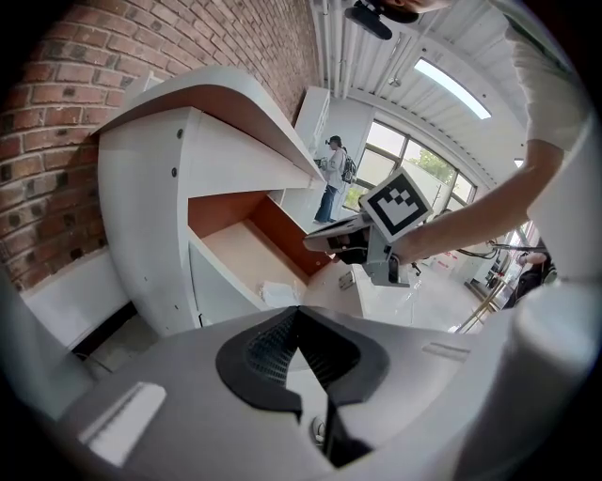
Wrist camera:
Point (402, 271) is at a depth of 185 millimeters.
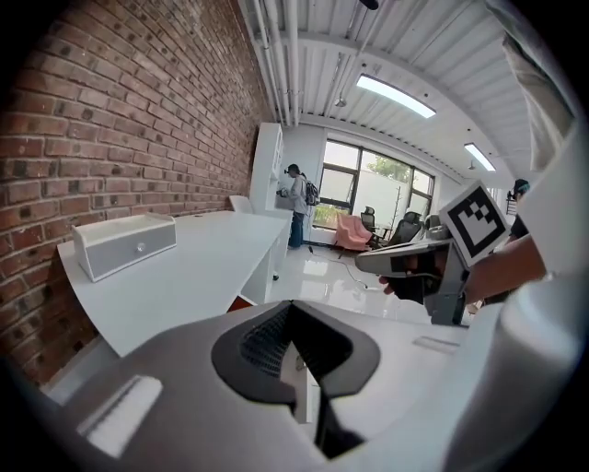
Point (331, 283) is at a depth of 1740 millimeters.
